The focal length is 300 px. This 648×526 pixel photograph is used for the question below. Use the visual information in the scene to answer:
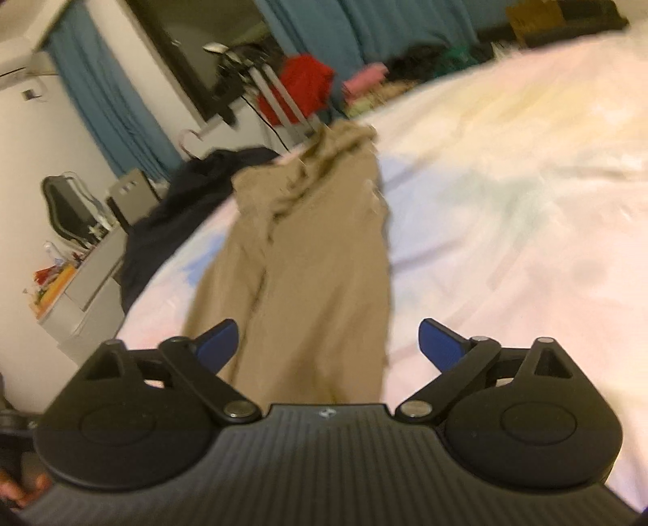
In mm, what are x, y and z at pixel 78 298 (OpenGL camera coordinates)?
(-1048, -199, -920)

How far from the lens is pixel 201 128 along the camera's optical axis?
1725 millimetres

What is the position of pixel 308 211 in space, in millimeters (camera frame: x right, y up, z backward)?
(-25, 49, -368)

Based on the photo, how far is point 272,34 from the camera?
1.236m

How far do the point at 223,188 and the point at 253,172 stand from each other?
0.126 meters

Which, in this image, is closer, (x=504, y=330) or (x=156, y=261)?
(x=504, y=330)

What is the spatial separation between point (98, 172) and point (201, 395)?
2387 millimetres

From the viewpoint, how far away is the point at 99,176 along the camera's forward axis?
1.671 m

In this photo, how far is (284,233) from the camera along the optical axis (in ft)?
1.199

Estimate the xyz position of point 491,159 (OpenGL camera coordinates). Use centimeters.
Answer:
(19.4, 11.0, -31.2)

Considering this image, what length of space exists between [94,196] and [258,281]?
2033 mm

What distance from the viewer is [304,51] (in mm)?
1290

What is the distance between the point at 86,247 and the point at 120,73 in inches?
48.34

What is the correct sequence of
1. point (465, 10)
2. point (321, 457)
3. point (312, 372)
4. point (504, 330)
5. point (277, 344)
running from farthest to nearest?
point (465, 10)
point (277, 344)
point (312, 372)
point (504, 330)
point (321, 457)

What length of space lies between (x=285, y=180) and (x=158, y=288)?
315 mm

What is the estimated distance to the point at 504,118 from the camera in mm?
360

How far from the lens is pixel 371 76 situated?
124.3 cm

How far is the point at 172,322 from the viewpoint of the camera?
40.7 centimetres

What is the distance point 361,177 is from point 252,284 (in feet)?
0.614

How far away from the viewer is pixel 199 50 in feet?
4.976

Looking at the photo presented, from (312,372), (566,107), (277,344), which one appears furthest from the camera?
(566,107)

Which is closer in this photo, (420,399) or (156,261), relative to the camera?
(420,399)

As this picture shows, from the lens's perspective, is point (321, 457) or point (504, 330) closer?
point (321, 457)
